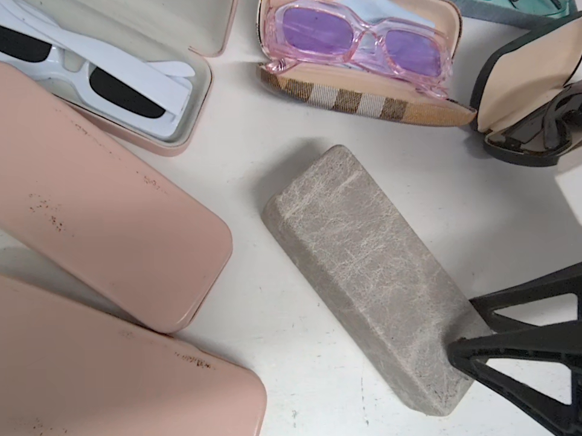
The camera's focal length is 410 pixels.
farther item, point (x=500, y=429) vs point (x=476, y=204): Point (x=476, y=204).
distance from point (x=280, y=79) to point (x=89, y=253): 14.4 cm.
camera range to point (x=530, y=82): 35.9 cm.
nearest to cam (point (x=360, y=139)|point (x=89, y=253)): Point (x=89, y=253).
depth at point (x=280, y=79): 25.0 cm.
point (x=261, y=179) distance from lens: 27.7 cm.
